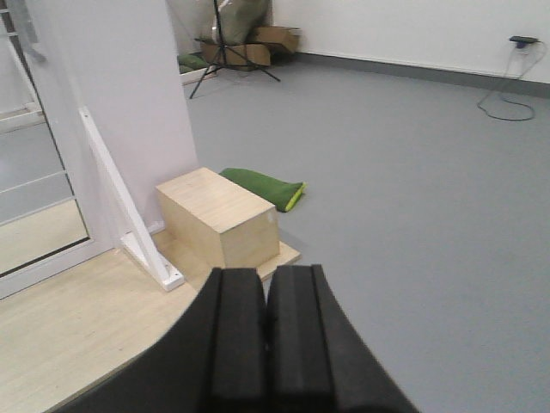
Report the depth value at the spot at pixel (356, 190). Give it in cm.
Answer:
Roughly 192.6 centimeters.
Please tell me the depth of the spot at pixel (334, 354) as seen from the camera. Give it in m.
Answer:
The spot at pixel (334, 354) sits about 0.090 meters away.
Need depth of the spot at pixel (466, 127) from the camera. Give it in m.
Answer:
It's about 2.427 meters away.
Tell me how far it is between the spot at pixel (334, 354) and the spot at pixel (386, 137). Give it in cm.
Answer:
The distance is about 243.7 centimeters.
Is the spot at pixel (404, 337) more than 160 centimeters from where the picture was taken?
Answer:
no
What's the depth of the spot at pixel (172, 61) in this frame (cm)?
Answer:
Looks like 156.5 centimeters.
